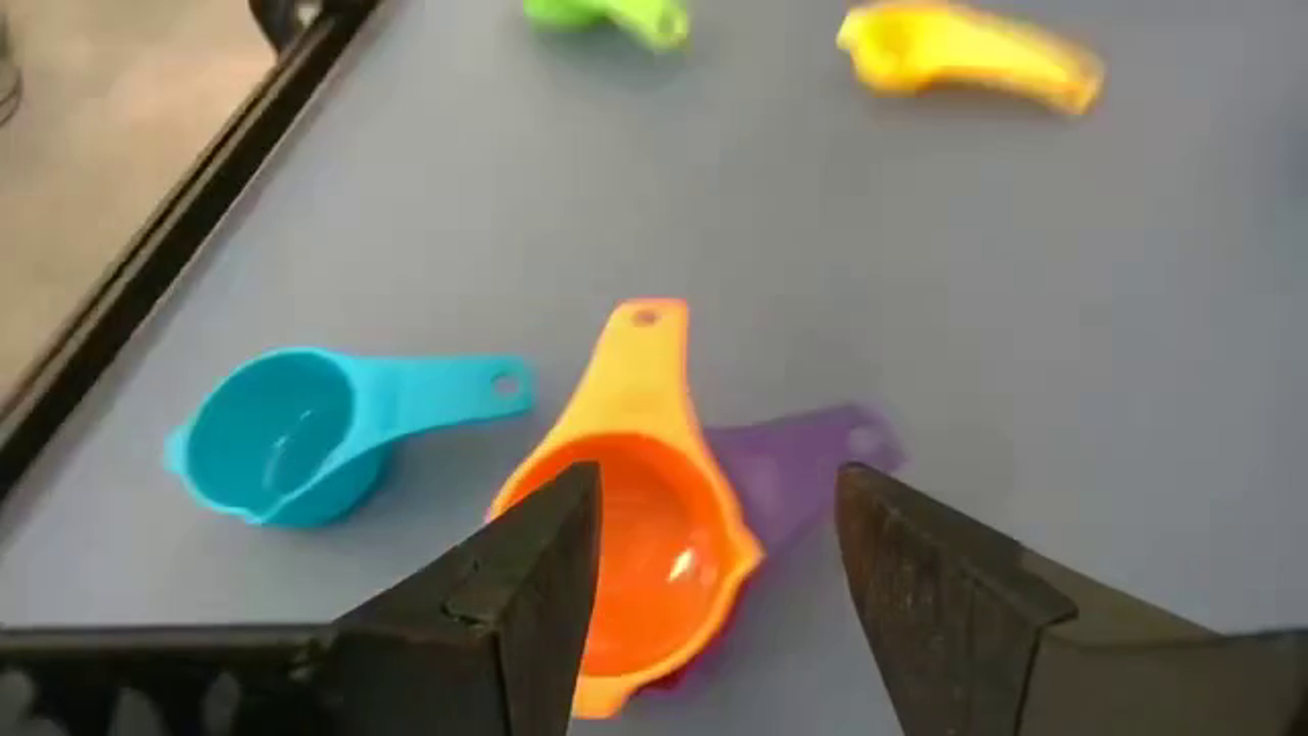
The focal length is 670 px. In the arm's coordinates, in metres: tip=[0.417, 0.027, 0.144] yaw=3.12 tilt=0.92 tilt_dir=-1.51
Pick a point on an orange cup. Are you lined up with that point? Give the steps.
Orange cup: pixel (636, 540)
Spot straight below the gripper: (729, 613)
Error right in the picture ≈ -0.030 m
Error up in the picture ≈ 0.030 m
Picture right, in the arm's axes = (cos(yaw), sin(yaw)) = (cos(3.12), sin(3.12)) = (-1.000, 0.022)
Picture up, in the arm's axes = (-sin(yaw), cos(yaw)) = (-0.022, -1.000)
Move = error right * picture right + error up * picture up = -0.030 * (-1.000, 0.022) + 0.030 * (-0.022, -1.000) = (0.029, -0.031) m
Goal = tip + move = (0.417, 0.027) + (0.029, -0.031) = (0.446, -0.004) m
Length of the move = sqrt(0.029^2 + (-0.031)^2) = 0.042 m
Lined up (within 0.02 m)? 0.042 >= 0.02, so no
